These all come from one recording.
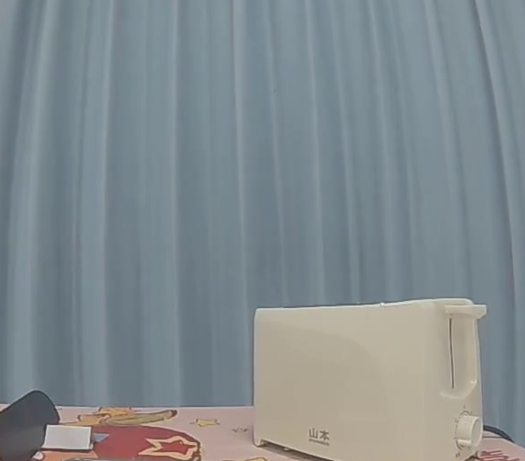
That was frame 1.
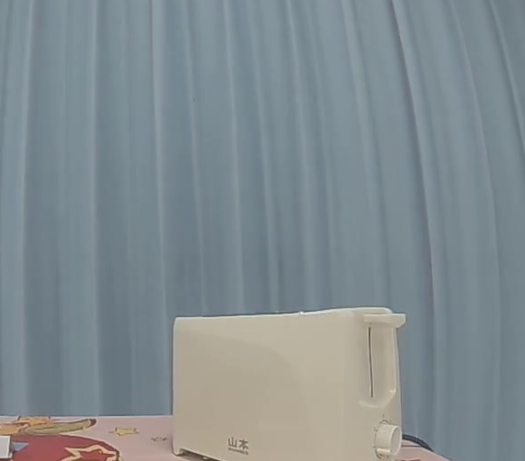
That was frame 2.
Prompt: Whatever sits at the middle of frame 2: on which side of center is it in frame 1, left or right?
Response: right

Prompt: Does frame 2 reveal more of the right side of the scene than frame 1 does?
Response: yes

